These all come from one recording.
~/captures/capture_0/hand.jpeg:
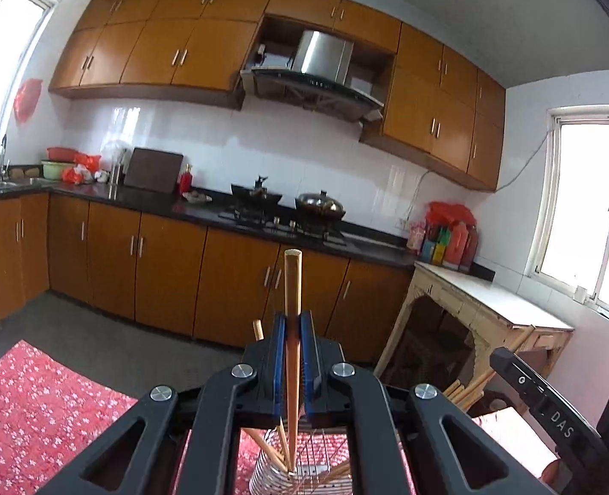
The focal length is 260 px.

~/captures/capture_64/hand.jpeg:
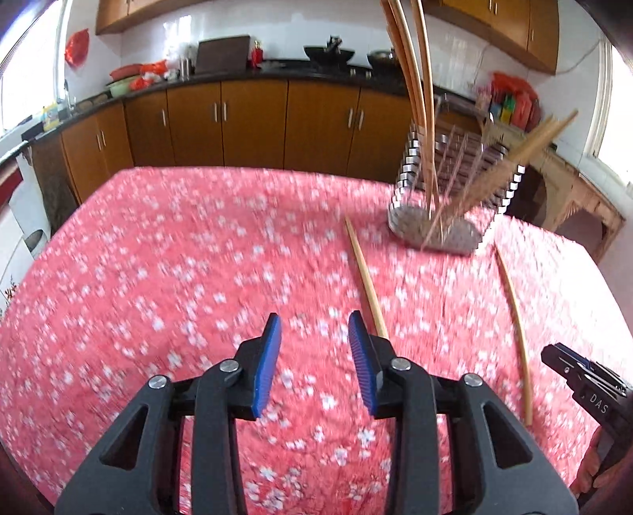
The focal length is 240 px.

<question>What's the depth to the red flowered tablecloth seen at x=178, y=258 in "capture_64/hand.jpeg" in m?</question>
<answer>0.21</answer>
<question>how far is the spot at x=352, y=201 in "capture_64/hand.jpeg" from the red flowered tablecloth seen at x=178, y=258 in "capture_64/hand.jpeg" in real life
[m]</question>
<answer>0.22</answer>
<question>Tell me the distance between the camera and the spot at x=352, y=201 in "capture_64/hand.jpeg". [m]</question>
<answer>0.32</answer>
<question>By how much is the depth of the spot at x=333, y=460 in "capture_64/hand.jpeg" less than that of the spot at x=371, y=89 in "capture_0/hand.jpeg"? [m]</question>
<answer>1.58</answer>
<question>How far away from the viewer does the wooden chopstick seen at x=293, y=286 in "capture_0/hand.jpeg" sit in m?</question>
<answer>0.11</answer>
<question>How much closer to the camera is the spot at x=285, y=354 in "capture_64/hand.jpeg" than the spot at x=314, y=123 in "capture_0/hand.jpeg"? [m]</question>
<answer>1.56</answer>
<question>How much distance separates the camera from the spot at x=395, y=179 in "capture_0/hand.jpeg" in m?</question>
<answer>1.90</answer>
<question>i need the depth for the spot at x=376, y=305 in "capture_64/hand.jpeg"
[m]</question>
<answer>0.19</answer>
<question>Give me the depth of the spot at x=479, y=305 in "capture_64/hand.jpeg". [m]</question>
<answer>0.21</answer>
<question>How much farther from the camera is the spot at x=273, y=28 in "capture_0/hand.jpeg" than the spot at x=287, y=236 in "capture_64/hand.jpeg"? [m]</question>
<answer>1.06</answer>
